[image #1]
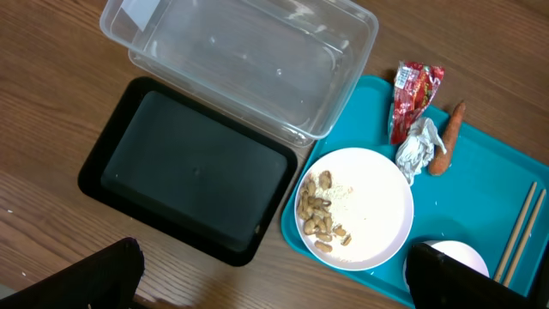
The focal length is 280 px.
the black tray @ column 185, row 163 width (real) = 19.9 cm.
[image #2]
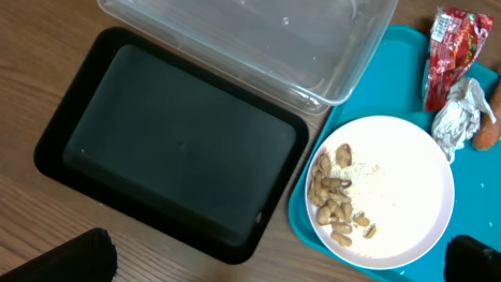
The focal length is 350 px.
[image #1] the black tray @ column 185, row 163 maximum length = 28.4 cm.
